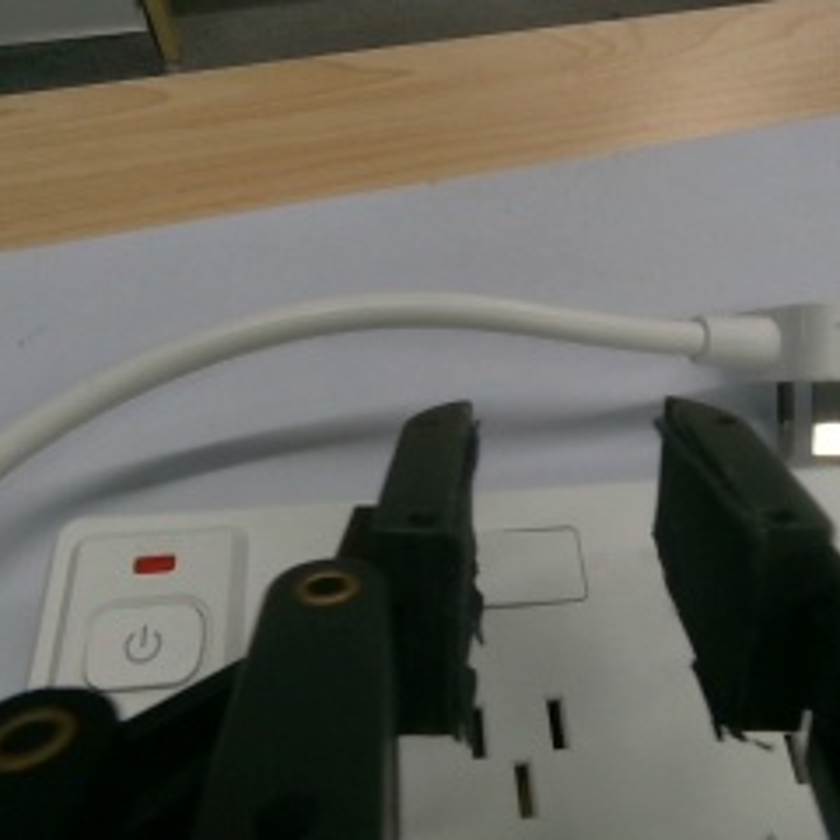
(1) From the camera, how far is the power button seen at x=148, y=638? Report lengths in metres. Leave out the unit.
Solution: 0.121
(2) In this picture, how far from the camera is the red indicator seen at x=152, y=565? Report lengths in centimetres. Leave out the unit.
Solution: 12.8
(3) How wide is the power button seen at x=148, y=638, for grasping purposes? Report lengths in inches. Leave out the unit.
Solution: 0.7
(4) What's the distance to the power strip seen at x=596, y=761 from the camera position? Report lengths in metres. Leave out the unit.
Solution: 0.119
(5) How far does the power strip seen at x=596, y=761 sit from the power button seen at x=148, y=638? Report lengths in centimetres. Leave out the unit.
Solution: 7.4
